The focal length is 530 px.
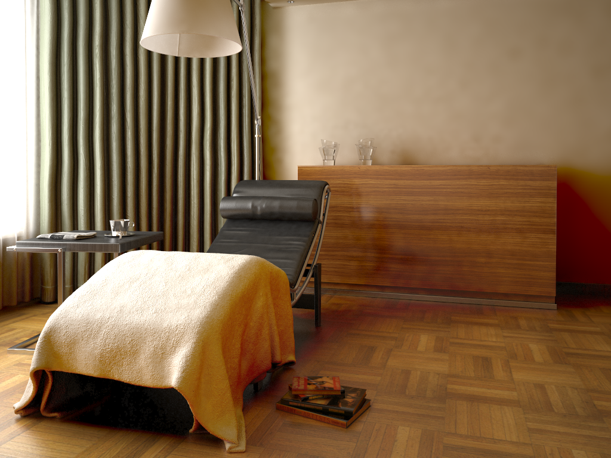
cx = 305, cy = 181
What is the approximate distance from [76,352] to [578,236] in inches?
127

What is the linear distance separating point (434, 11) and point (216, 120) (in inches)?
70.6

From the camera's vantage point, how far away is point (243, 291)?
1.88m

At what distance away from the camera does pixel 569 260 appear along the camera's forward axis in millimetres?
3632

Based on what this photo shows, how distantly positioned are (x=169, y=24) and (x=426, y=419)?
180cm

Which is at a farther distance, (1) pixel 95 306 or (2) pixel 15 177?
(2) pixel 15 177

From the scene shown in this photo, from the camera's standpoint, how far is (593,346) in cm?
257

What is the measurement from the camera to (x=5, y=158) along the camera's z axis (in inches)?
124

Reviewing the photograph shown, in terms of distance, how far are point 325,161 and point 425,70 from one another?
3.31ft

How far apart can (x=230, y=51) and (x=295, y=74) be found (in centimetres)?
167

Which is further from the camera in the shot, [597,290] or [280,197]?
[597,290]

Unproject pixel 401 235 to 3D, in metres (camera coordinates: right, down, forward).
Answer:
(0.64, 0.36, 3.52)

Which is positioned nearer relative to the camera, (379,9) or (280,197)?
(280,197)

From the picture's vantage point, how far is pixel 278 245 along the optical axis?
112 inches

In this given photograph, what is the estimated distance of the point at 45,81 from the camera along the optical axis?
3.32m

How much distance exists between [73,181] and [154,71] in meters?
0.92

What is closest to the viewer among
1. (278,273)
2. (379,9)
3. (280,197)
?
(278,273)

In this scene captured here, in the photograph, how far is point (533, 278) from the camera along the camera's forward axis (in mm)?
3289

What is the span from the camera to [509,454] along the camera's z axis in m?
1.57

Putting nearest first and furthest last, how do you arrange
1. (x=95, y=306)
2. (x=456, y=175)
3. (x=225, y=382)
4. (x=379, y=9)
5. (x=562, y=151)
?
1. (x=225, y=382)
2. (x=95, y=306)
3. (x=456, y=175)
4. (x=562, y=151)
5. (x=379, y=9)

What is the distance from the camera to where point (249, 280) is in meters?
1.94

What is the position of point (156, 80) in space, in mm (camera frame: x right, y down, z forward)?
(-1036, -703, 3652)

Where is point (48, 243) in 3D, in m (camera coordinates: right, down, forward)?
(-1.19, 0.28, 2.44)
